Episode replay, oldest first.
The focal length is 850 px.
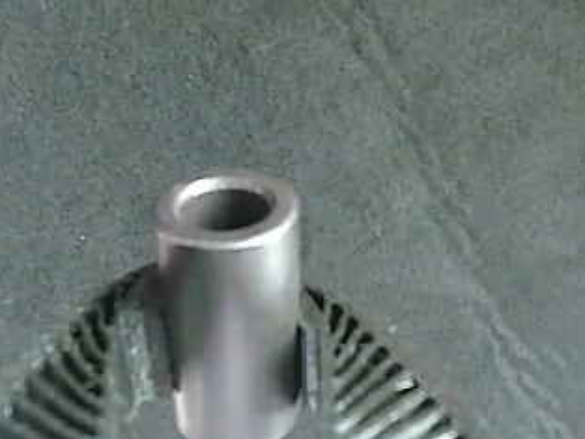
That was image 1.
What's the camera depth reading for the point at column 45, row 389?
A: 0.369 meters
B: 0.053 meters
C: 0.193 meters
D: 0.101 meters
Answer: D
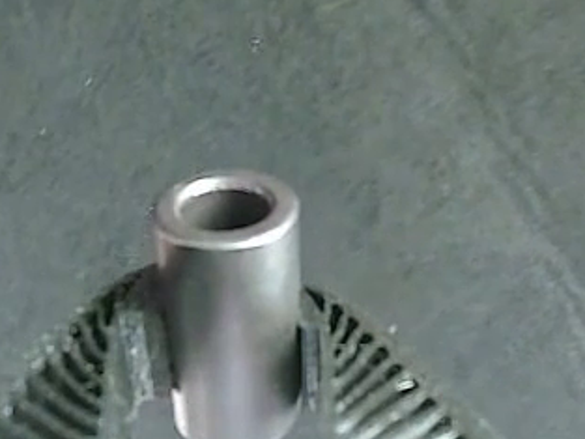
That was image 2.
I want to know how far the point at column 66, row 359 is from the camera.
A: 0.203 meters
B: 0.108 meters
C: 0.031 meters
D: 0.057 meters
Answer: B
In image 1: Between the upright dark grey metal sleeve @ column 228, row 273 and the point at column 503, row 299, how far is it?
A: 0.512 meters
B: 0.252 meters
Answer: B
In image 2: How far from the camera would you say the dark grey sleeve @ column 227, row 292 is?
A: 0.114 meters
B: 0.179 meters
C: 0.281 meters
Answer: A
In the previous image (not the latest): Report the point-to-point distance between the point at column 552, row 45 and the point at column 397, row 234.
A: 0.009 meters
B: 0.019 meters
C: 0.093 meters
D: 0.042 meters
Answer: C
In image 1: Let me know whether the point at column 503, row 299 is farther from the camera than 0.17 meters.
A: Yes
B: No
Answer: A
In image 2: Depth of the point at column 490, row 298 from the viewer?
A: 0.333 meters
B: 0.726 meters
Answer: A
